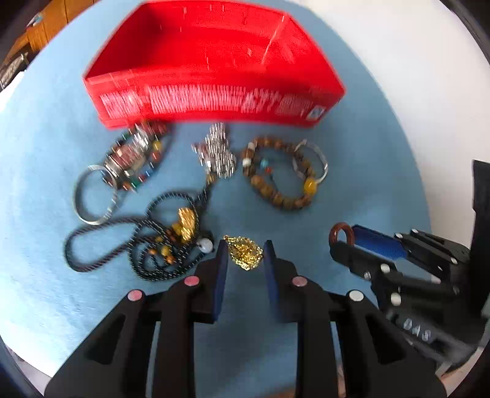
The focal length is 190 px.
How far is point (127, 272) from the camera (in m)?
0.126
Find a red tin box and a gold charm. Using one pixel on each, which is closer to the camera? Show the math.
Red tin box: at (189, 60), depth ≈ 19.6 cm
Gold charm: at (245, 252), depth ≈ 12.3 cm
Comparison: 12.3 < 19.6
Closer to the camera: gold charm
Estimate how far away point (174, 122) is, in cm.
16.9
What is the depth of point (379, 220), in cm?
22.5
